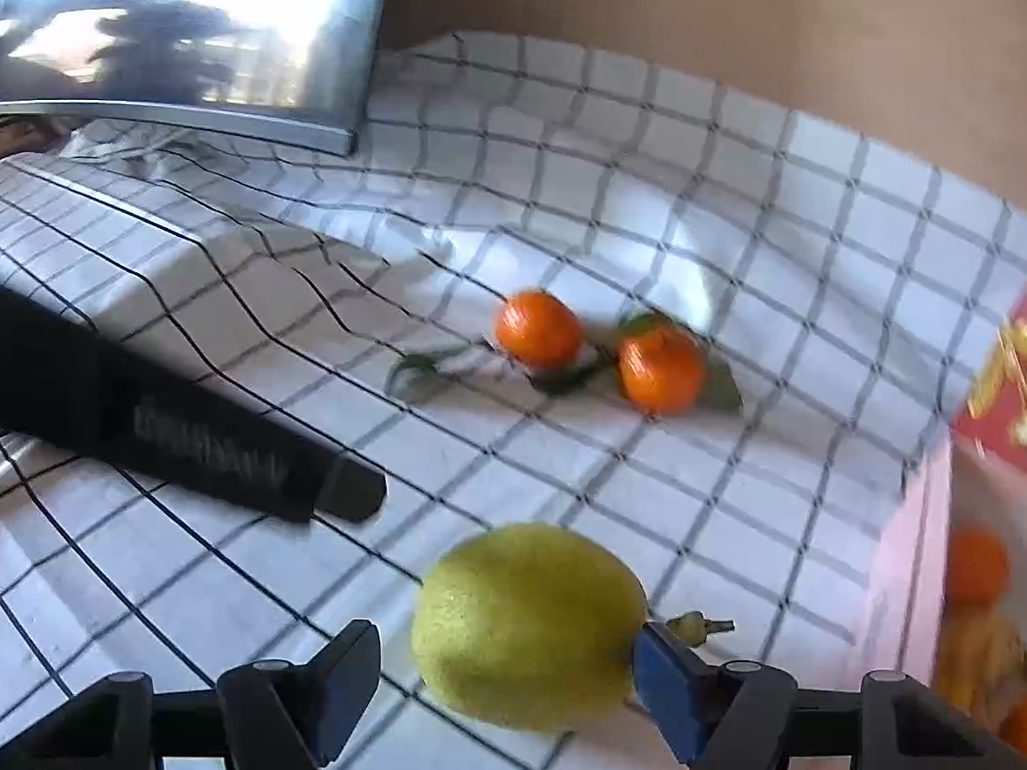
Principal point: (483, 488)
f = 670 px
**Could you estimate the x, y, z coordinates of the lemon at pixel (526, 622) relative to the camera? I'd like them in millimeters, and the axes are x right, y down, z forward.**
(5, 28, 124)

